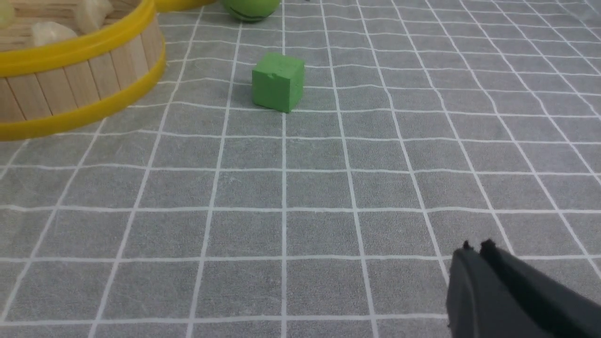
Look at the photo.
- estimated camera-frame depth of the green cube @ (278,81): 349 mm
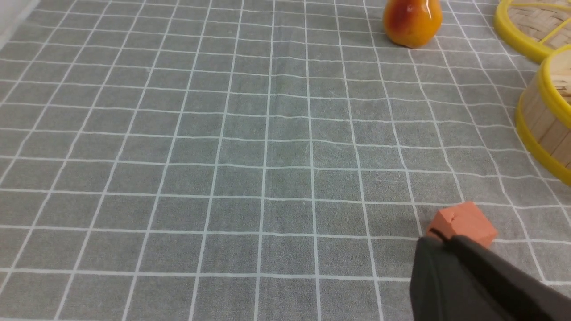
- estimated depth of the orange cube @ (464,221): 334 mm
